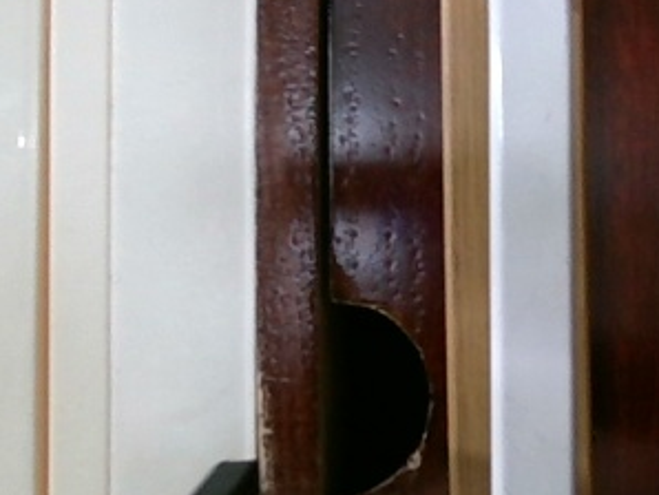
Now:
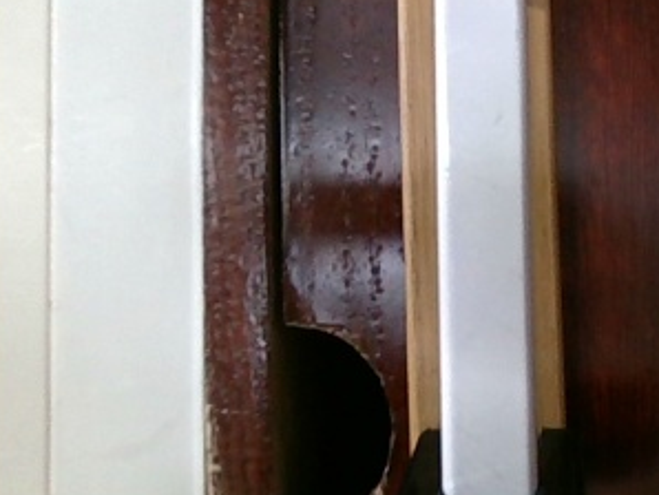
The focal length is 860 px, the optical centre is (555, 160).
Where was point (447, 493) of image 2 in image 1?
[495, 456]
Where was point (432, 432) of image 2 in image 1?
[473, 401]
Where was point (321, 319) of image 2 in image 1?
[365, 296]
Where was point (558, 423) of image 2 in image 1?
[586, 393]
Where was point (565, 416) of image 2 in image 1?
[590, 386]
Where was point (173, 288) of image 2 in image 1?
[226, 264]
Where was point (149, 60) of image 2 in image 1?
[204, 49]
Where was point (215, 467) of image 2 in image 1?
[266, 430]
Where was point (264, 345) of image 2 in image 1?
[311, 319]
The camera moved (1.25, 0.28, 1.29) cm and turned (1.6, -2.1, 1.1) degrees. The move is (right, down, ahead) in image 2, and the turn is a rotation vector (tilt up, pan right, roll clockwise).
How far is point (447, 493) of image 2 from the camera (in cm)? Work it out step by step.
In image 1: (495, 456)
Lens distortion: small
With the camera's turn undone = (495, 456) rotated by (-1.6, 2.1, -1.1) degrees = (532, 483)
Parallax in x = 532 - 447 = 85 px
Pixels from centre = 532 - 555 = -23 px
Depth = (focal length * move right - pixels from centre * move ahead) / parallax = (860 * 1.25 - (-23) * 1.29) / 85 = (1075 - (-29.67)) / 85 = 1104.67 / 85 = 13.0 cm
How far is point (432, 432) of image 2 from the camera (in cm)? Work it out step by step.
In image 1: (473, 401)
Lens distortion: small
With the camera's turn undone = (473, 401) rotated by (-1.6, 2.1, -1.1) degrees = (509, 428)
Parallax in x = 509 - 432 = 77 px
Pixels from centre = 509 - 555 = -46 px
Depth = (focal length * move right - pixels from centre * move ahead) / parallax = (860 * 1.25 - (-46) * 1.29) / 77 = (1075 - (-59.34)) / 77 = 1134.34 / 77 = 14.7 cm
